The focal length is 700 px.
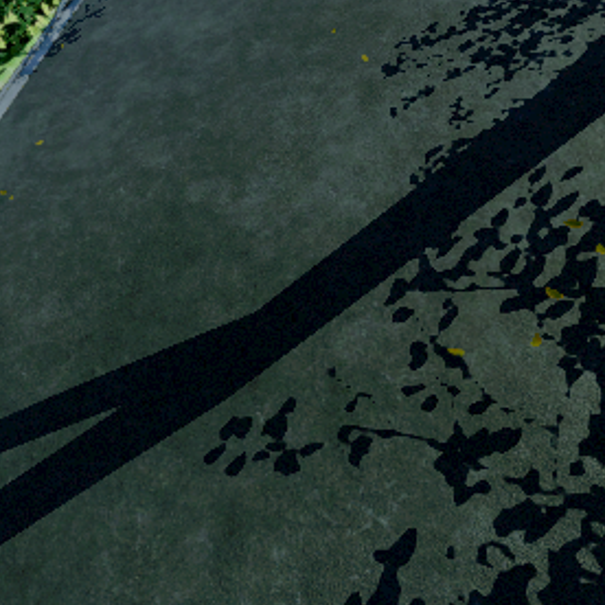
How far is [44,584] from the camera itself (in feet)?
13.2

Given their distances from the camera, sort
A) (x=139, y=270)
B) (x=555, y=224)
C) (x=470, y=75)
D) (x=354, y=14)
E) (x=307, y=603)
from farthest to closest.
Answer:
1. (x=354, y=14)
2. (x=470, y=75)
3. (x=139, y=270)
4. (x=555, y=224)
5. (x=307, y=603)

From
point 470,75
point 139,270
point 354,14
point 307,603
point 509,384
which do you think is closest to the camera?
point 307,603

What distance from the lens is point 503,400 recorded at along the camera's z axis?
4.20 metres

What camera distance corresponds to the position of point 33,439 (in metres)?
4.67

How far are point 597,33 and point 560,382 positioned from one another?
3149mm

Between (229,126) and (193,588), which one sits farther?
(229,126)

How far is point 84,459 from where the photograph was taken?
14.8ft

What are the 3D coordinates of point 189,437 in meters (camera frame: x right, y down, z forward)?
(-0.74, 0.86, 4.44)

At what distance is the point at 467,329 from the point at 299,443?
1248mm

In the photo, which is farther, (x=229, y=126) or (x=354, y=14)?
(x=354, y=14)

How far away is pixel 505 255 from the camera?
4.79 m

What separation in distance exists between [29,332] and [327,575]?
2.99 metres

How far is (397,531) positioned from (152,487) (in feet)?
4.86

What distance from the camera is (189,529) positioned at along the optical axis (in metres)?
4.07

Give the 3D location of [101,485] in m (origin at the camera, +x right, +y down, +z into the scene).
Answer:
(-1.30, 1.17, 4.35)

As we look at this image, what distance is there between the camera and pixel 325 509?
13.1 ft

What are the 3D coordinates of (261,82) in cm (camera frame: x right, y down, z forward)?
(-42, -206, 654)

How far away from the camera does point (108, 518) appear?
13.8 ft

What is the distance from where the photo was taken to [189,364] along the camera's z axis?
4.78 meters

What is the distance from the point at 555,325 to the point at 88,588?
3139 mm

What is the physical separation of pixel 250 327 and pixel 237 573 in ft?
5.40

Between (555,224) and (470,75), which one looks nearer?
(555,224)
